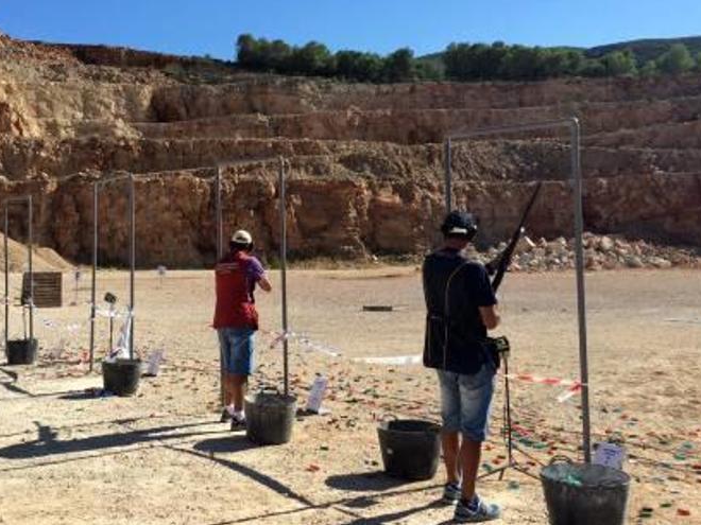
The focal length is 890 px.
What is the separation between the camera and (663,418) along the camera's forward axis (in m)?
9.69

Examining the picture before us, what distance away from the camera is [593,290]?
32.7m

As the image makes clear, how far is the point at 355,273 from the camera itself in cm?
4372

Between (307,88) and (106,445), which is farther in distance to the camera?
(307,88)

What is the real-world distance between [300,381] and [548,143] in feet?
162

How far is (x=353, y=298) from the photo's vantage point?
29753 mm

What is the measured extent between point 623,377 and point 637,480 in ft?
19.5

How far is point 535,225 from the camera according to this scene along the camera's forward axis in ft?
173

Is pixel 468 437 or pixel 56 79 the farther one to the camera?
pixel 56 79

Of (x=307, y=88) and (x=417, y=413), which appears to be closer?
(x=417, y=413)

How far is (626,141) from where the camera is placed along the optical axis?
61583mm

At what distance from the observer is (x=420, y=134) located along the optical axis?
65.4m

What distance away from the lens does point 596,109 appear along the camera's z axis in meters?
69.0

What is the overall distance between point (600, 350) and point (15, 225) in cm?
3500

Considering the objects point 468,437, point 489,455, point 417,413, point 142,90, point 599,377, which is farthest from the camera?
point 142,90

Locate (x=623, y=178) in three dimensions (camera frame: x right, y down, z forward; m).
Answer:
(16.51, -5.07, 53.93)

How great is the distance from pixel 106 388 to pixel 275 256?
36958mm

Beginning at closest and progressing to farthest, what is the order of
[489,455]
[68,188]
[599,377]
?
[489,455] → [599,377] → [68,188]

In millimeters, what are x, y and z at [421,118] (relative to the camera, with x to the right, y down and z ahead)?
(5220, -10679, 65873)

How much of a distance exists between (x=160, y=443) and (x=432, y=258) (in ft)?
11.6

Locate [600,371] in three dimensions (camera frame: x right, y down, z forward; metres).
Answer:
(3.67, 1.61, 13.12)

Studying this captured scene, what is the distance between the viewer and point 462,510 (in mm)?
5715

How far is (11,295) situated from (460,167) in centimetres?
3535
